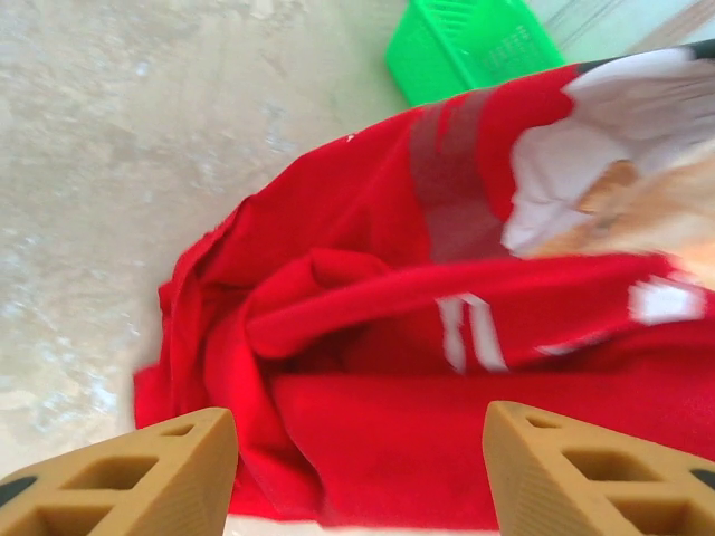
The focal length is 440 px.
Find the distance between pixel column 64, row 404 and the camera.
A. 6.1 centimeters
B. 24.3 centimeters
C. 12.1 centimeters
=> B. 24.3 centimeters
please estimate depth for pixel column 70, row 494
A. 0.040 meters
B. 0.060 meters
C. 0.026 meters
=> B. 0.060 meters
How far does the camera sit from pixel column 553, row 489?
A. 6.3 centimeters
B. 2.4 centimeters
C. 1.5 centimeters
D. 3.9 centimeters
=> A. 6.3 centimeters
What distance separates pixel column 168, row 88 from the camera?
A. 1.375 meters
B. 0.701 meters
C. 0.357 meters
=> C. 0.357 meters
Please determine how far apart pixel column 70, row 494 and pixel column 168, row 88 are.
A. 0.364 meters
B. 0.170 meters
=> A. 0.364 meters
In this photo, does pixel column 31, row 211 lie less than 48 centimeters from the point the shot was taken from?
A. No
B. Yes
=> B. Yes
